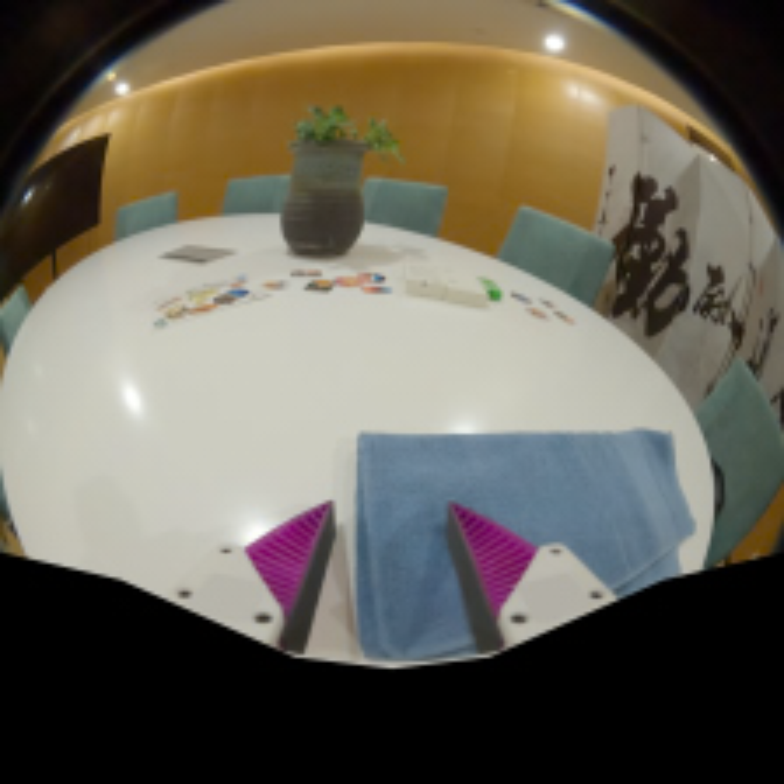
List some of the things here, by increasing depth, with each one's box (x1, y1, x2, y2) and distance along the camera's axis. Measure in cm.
- blue towel: [357, 430, 696, 662], 20.7 cm
- dark ceramic vase: [280, 140, 368, 256], 56.1 cm
- gray notebook: [161, 245, 234, 262], 65.4 cm
- teal chair: [497, 206, 616, 308], 102.6 cm
- teal chair: [364, 178, 448, 238], 136.6 cm
- teal chair: [224, 175, 290, 214], 142.0 cm

